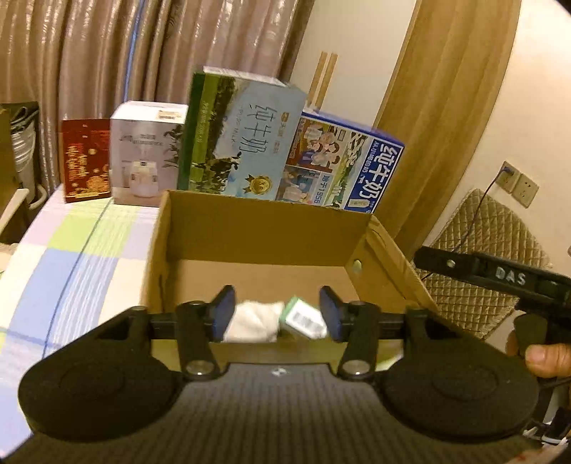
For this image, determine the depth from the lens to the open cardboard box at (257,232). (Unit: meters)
0.407 meters
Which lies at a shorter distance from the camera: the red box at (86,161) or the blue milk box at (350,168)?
the red box
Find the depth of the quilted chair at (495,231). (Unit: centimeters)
66.9 centimeters
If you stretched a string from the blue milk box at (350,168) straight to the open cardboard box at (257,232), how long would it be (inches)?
12.0 inches
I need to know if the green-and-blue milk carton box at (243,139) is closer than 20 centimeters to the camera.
nope
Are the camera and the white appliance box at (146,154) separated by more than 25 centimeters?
yep
